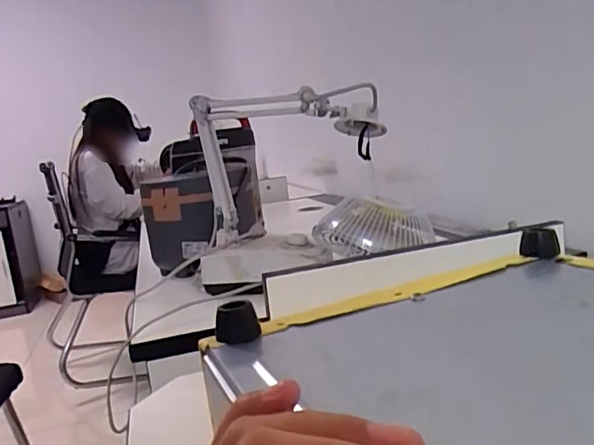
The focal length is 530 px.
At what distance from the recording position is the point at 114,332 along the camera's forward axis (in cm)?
268.4

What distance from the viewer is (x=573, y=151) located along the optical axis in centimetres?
137.6

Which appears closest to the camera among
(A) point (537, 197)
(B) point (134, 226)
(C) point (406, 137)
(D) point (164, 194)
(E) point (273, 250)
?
(E) point (273, 250)

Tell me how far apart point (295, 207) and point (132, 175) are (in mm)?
1296

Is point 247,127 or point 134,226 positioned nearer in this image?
point 247,127

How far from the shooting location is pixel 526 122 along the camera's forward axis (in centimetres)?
128.7

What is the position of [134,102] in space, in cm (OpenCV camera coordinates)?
(-77.2, -56.9, 247.1)

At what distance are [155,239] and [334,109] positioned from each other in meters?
0.439

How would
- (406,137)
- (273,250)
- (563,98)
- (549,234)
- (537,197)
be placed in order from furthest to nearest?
(537,197) > (406,137) > (563,98) > (273,250) > (549,234)

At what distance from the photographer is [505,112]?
4.110ft

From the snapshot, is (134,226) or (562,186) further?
(134,226)

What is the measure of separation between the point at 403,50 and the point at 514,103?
0.606 meters

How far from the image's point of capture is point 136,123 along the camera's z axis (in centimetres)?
247.1

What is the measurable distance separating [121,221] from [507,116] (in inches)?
70.00

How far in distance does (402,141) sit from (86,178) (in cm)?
152.8

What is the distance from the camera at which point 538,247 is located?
0.944 feet

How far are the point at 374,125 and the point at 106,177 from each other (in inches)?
75.13

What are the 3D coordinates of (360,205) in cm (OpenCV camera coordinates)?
(9.4, -2.5, 78.5)

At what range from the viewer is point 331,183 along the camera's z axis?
7.080 ft

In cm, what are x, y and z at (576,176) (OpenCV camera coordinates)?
(75.9, -12.5, 145.0)

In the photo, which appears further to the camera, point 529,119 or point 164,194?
point 529,119

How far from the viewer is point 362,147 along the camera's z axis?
2.676ft

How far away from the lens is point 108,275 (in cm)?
248.6
